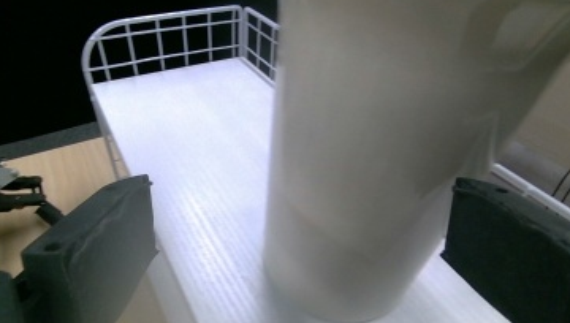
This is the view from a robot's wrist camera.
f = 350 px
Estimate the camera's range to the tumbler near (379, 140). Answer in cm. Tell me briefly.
Roughly 10.3 cm.
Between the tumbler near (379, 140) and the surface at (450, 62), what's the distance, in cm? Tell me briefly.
Approximately 2.7 cm.
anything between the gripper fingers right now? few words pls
a large cup-like object
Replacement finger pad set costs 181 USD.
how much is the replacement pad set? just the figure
181 USD
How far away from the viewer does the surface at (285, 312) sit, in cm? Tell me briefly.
15.7 cm, roughly.
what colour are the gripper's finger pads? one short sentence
The finger pads are dark grey, nearly black.
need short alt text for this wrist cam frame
Gripper at a wire-railed rack
